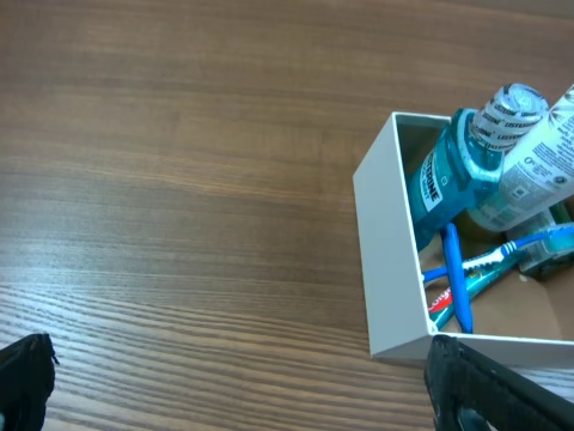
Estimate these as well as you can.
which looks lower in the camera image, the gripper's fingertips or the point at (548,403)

The point at (548,403) is lower in the camera image.

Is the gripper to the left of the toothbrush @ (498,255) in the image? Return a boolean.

True

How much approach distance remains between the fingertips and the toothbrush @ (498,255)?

Estimated 21.2 cm.

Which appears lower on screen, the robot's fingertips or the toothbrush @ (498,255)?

The robot's fingertips are lower in the frame.

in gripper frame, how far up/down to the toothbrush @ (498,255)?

It's 10.3 cm down in the gripper's frame.

